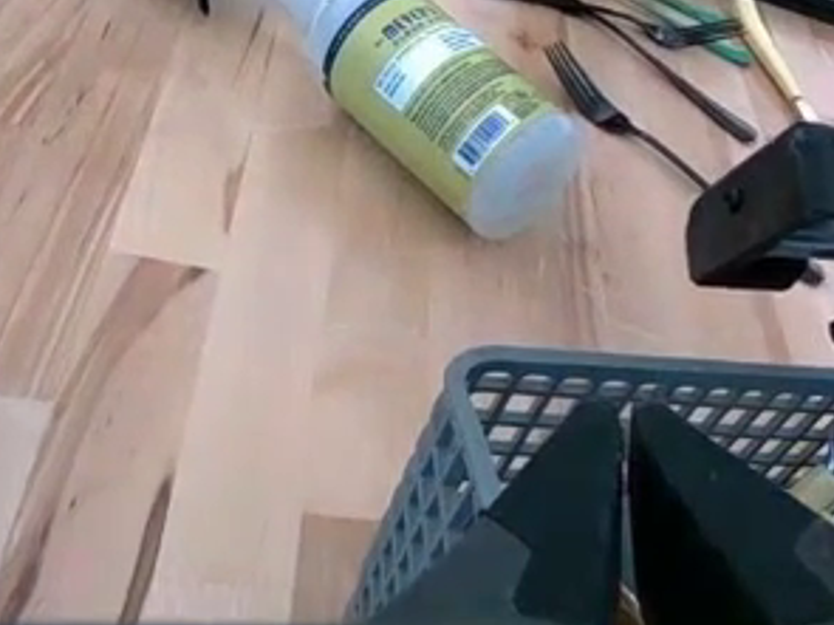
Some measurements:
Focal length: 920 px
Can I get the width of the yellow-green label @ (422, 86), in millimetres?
66 millimetres, roughly.
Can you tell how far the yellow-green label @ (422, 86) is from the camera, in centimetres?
About 41 centimetres from the camera.
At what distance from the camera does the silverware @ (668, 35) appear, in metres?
Maybe 0.63 metres.
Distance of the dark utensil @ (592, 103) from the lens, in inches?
Looks like 21 inches.
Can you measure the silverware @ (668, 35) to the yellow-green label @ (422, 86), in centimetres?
Somewhere around 27 centimetres.
